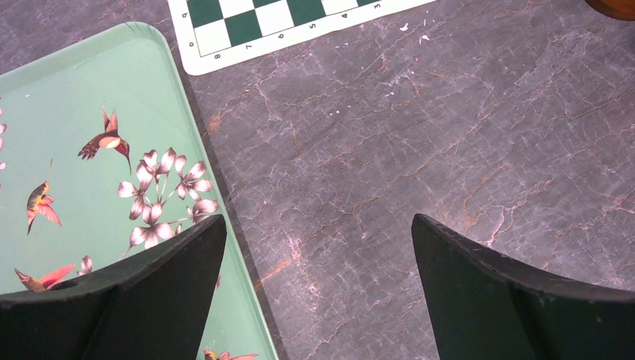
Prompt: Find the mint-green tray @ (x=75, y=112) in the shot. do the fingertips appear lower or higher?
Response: Lower

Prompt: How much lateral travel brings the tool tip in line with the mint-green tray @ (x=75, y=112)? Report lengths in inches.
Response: Left: 10.9 in

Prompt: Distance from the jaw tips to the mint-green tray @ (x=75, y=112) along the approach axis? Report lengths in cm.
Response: 21.1 cm

